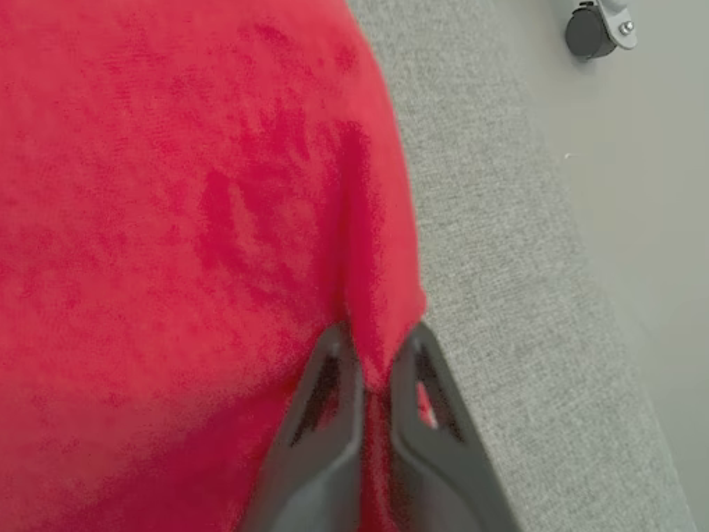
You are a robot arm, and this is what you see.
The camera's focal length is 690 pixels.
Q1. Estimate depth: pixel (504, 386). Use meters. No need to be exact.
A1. about 0.18 meters

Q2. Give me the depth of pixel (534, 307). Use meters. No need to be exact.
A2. about 0.20 meters

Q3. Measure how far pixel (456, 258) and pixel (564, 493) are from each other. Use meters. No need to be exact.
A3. about 0.07 meters

